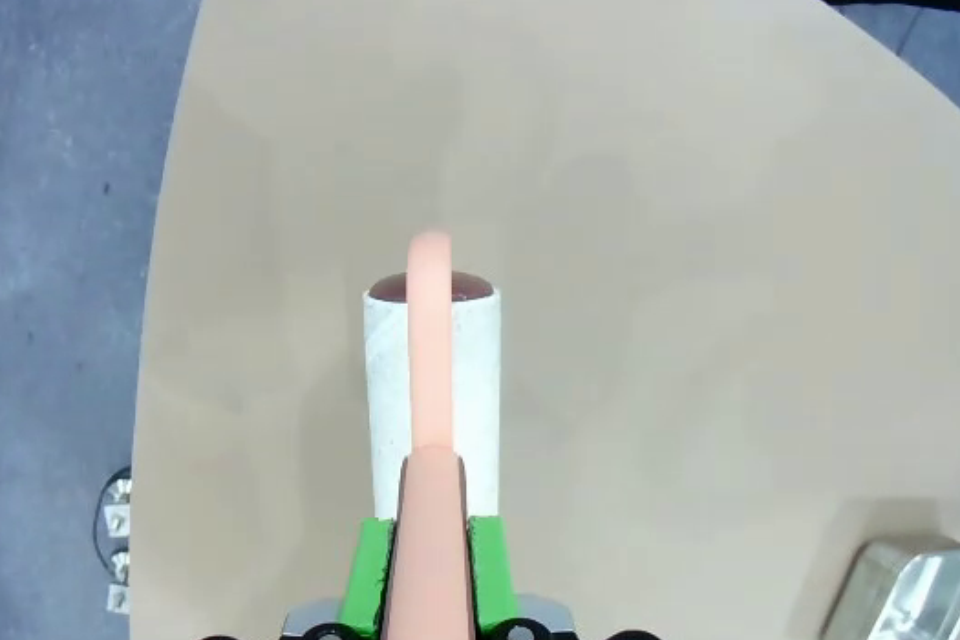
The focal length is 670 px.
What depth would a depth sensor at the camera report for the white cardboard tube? 192 mm.
